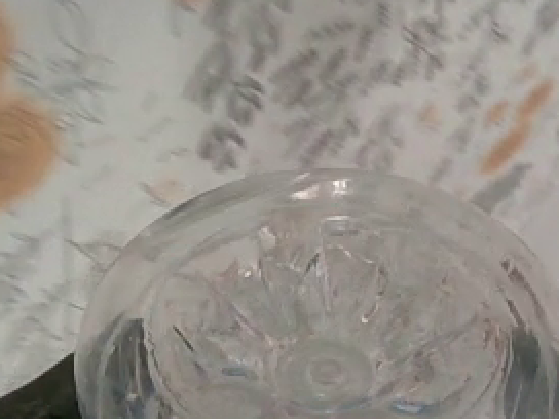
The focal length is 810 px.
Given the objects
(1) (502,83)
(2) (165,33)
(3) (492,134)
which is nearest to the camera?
(2) (165,33)

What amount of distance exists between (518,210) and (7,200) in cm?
44.8

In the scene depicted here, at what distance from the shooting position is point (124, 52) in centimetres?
23.4

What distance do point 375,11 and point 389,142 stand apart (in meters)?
0.099

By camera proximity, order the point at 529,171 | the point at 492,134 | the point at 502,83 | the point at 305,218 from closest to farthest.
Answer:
the point at 305,218 → the point at 502,83 → the point at 492,134 → the point at 529,171

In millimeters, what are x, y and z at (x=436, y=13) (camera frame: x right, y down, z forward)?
(64, -79, 324)

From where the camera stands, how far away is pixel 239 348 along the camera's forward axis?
11.8cm

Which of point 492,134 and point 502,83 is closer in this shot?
point 502,83

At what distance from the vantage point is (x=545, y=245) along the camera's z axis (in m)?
0.703

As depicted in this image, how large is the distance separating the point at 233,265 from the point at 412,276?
0.028m

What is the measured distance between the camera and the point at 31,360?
0.329 meters

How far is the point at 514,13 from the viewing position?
0.365m

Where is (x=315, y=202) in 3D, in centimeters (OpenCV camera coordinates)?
(0.6, -0.1, 12.9)

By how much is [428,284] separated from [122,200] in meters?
0.182

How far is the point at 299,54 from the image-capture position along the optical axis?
28.7 cm

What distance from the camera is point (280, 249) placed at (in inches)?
4.95

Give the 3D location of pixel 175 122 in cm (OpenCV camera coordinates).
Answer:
(-3.4, -2.9, 27.2)

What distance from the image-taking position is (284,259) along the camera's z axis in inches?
4.92

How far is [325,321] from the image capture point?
0.394 ft

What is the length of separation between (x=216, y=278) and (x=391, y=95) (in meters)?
0.242

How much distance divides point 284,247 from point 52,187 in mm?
152

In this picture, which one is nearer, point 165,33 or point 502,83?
point 165,33
